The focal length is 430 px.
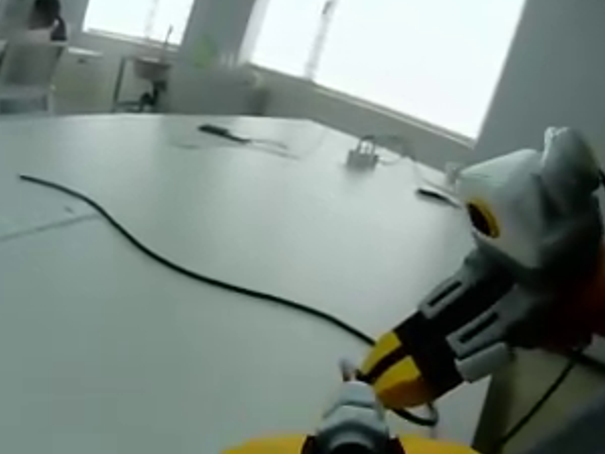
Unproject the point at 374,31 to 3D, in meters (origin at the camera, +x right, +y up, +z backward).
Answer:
(0.432, 1.262, -2.517)

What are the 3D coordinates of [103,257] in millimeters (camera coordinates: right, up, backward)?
(-253, -36, -500)

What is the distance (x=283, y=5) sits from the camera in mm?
2841

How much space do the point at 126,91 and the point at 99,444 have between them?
3.556 meters

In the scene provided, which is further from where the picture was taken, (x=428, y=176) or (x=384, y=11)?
(x=384, y=11)

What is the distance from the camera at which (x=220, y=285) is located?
0.523 m

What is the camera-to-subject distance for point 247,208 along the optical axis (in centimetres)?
78.8

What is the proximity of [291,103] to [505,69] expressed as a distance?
56.48 inches

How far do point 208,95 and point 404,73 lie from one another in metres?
1.267

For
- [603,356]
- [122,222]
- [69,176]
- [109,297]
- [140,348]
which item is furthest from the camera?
[603,356]

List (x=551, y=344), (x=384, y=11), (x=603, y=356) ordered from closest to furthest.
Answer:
(x=551, y=344) < (x=603, y=356) < (x=384, y=11)

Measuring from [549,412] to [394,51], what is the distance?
7.371ft

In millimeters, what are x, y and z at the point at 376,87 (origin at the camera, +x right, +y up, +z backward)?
(452, 887, -2585)

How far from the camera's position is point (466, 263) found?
282 millimetres

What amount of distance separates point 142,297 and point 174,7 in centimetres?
367.9

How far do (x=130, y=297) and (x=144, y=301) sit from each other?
0.057 feet

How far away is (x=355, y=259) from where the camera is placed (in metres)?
0.713

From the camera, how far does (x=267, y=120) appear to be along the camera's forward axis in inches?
74.22

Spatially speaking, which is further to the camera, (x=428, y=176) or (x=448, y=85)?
(x=448, y=85)

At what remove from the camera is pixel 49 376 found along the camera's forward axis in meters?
0.304

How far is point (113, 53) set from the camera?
376.6 cm

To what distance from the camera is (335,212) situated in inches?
36.09

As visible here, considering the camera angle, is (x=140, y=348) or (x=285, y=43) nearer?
(x=140, y=348)
